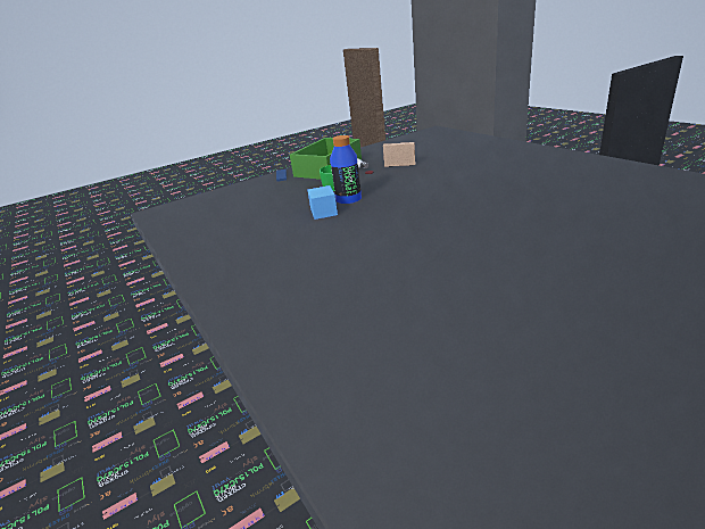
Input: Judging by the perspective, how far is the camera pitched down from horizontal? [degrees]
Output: 30 degrees
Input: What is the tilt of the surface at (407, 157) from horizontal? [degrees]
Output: 90 degrees
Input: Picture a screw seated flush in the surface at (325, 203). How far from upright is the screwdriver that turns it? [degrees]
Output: 89 degrees
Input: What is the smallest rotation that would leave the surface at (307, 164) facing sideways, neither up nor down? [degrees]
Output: 0 degrees
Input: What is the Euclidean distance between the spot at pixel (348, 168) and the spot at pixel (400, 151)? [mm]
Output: 227 millimetres
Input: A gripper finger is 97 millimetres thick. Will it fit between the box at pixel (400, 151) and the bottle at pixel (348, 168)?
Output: Yes
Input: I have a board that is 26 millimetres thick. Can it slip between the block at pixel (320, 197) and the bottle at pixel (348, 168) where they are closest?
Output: No
